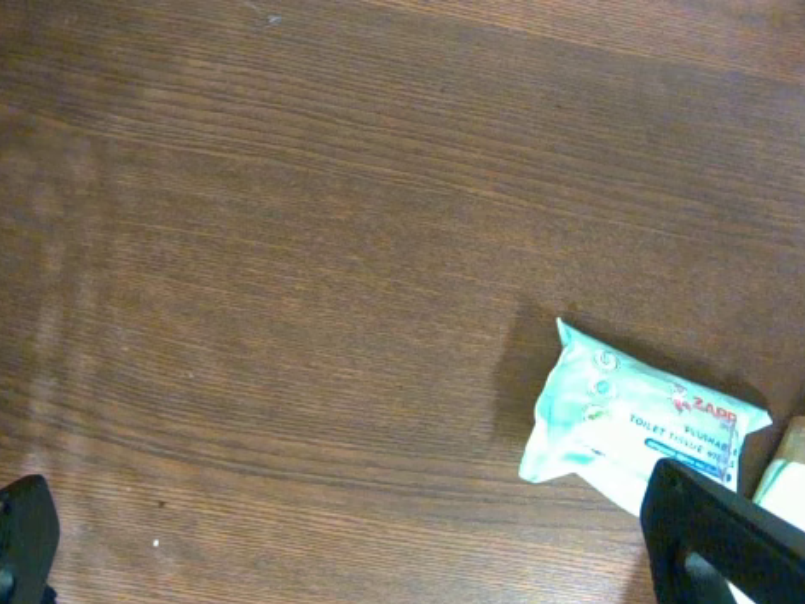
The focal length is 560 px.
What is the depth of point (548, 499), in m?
0.292
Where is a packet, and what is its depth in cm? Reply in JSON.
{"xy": [626, 417], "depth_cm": 26.5}
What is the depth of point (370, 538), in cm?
28.4
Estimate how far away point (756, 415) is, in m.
0.278
